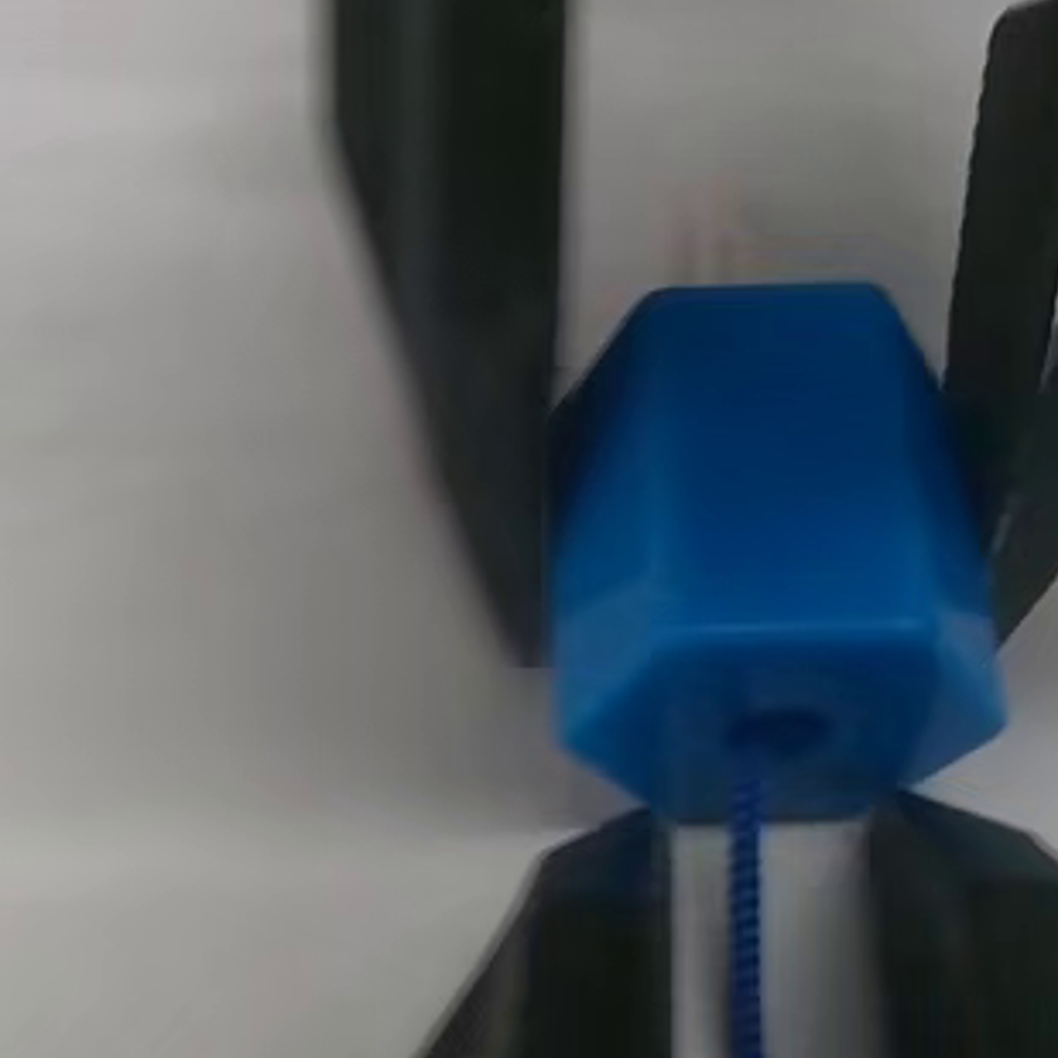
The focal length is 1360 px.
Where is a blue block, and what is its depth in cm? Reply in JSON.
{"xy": [768, 583], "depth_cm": 8.3}
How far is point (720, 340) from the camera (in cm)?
8.9
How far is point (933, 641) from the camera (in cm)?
8.2
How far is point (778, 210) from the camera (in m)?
0.141
